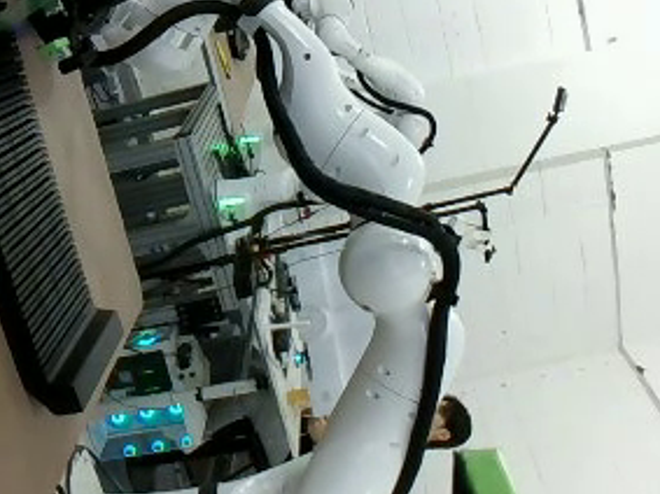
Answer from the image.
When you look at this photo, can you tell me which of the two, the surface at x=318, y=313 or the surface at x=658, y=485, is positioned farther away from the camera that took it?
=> The surface at x=658, y=485
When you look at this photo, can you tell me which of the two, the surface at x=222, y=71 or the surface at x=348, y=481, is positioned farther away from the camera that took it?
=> The surface at x=222, y=71
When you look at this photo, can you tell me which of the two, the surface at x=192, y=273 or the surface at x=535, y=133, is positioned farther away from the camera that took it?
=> The surface at x=535, y=133
